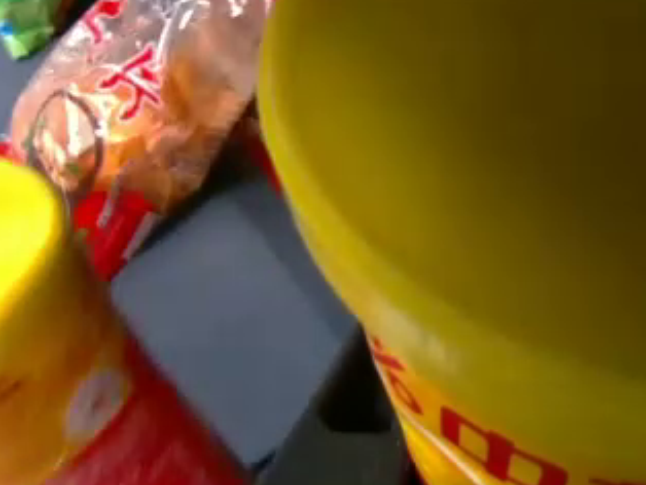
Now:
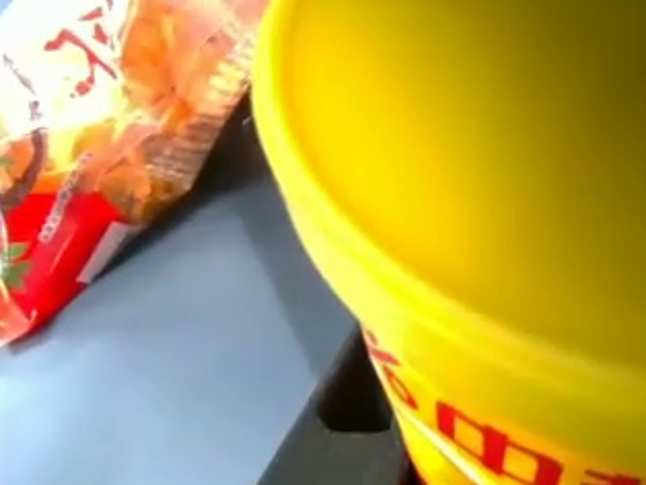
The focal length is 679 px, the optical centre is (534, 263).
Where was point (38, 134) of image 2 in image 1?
[98, 147]
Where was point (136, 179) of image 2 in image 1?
[162, 180]
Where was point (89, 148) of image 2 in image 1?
[131, 157]
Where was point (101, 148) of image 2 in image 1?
[139, 157]
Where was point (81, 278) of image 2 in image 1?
[124, 255]
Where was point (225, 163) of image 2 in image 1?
[226, 166]
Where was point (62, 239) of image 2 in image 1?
[113, 225]
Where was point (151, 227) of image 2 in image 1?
[171, 216]
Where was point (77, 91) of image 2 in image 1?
[125, 115]
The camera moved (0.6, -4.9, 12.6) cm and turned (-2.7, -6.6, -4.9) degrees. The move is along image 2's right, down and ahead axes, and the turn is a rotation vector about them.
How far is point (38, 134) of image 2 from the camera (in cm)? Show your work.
Same point in image 1: (98, 147)
Lens distortion: small
Corrected for the turn = (98, 147) rotated by (2.7, 6.6, 4.9) degrees = (209, 90)
Parallax in x = 209 - 38 = 171 px
Pixels from centre = 209 - 534 = -325 px
Depth = (focal length * move right - pixels from centre * move ahead) / parallax = (679 * 0.6 - (-325) * 12.6) / 171 = (407.4 - (-4095)) / 171 = 4502.4 / 171 = 26.3 cm
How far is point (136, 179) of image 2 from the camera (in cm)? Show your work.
Same point in image 1: (162, 180)
Lens distortion: small
Corrected for the turn = (162, 180) rotated by (2.7, 6.6, 4.9) degrees = (265, 126)
Parallax in x = 265 - 136 = 129 px
Pixels from centre = 265 - 534 = -269 px
Depth = (focal length * move right - pixels from centre * move ahead) / parallax = (679 * 0.6 - (-269) * 12.6) / 129 = (407.4 - (-3389.4)) / 129 = 3796.8 / 129 = 29.4 cm
